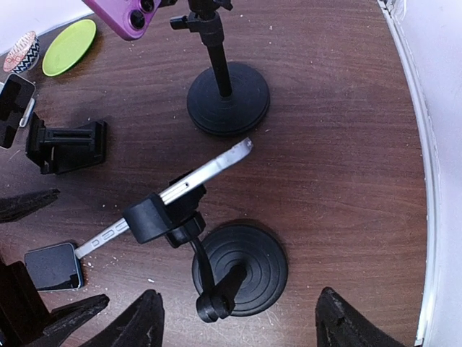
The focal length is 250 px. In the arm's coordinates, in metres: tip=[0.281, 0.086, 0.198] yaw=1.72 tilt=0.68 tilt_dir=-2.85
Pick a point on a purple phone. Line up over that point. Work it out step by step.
Purple phone: at (128, 17)
Spot straight below the gripper: (256, 261)
Offset right in the image ≈ -0.069 m
Offset up in the image ≈ 0.161 m
Image right, in the arm's axes = (cos(yaw), sin(yaw)) = (cos(1.72), sin(1.72)) = (-0.149, 0.989)
Image up, in the arm's axes = (-sin(yaw), cos(yaw)) = (-0.989, -0.149)
Move = offset right × image right + offset up × image up = -0.069 × (-0.149, 0.989) + 0.161 × (-0.989, -0.149) = (-0.149, -0.092) m
New position = tip + move = (0.281, 0.086) + (-0.149, -0.092) = (0.132, -0.006) m
Distance to move = √((-0.149)² + (-0.092)²) = 0.175 m
Lined up before the move (within 0.02 m)? 0.175 ≥ 0.02, so no
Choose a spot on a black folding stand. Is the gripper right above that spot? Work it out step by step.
Black folding stand: at (228, 97)
Spot straight below the gripper: (256, 261)
Offset right in the image ≈ -0.030 m
Offset up in the image ≈ 0.201 m
Image right, in the arm's axes = (cos(yaw), sin(yaw)) = (cos(1.72), sin(1.72)) = (-0.149, 0.989)
Image up, in the arm's axes = (-sin(yaw), cos(yaw)) = (-0.989, -0.149)
Move = offset right × image right + offset up × image up = -0.030 × (-0.149, 0.989) + 0.201 × (-0.989, -0.149) = (-0.194, -0.060) m
New position = tip + move = (0.281, 0.086) + (-0.194, -0.060) = (0.087, 0.026) m
Distance to move = √((-0.194)² + (-0.060)²) = 0.203 m
Lined up (within 0.02 m)? 0.203 ≥ 0.02, so no
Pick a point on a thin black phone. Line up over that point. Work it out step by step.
Thin black phone: at (53, 267)
Spot straight below the gripper: (256, 261)
Offset right in the image ≈ -0.317 m
Offset up in the image ≈ -0.037 m
Image right, in the arm's axes = (cos(yaw), sin(yaw)) = (cos(1.72), sin(1.72)) = (-0.149, 0.989)
Image up, in the arm's axes = (-sin(yaw), cos(yaw)) = (-0.989, -0.149)
Move = offset right × image right + offset up × image up = -0.317 × (-0.149, 0.989) + (-0.037) × (-0.989, -0.149) = (0.084, -0.308) m
New position = tip + move = (0.281, 0.086) + (0.084, -0.308) = (0.365, -0.222) m
Distance to move = √(0.084² + (-0.308)²) = 0.319 m
Lined up before the move (within 0.02 m)? 0.319 ≥ 0.02, so no
